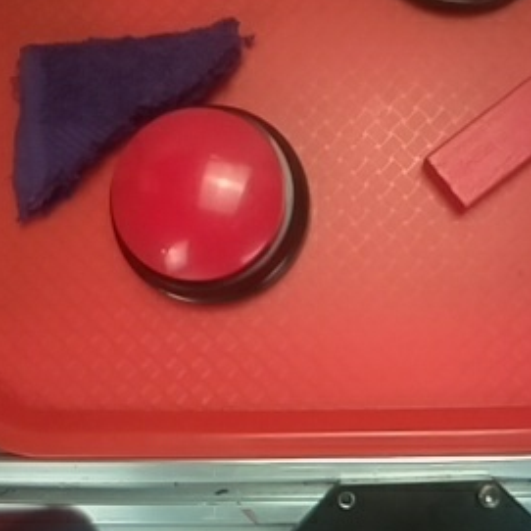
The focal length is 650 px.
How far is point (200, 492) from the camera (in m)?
0.281
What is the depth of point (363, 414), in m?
0.283
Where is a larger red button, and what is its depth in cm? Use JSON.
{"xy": [206, 194], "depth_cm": 25.1}
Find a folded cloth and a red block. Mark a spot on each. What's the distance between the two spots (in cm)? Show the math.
Folded cloth: pixel (93, 102), depth ~ 28.1 cm
Red block: pixel (498, 144), depth ~ 28.1 cm
Offset in the image plane ~ 17.9 cm
Depth offset = 28.1 - 28.1 = 0.0 cm
Distance = sqrt(offset in the image plane**2 + depth offset**2) = sqrt(17.9**2 + 0.0**2) = 17.9 cm
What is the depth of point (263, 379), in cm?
28.4
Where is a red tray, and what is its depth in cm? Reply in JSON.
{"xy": [357, 404], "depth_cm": 28.5}
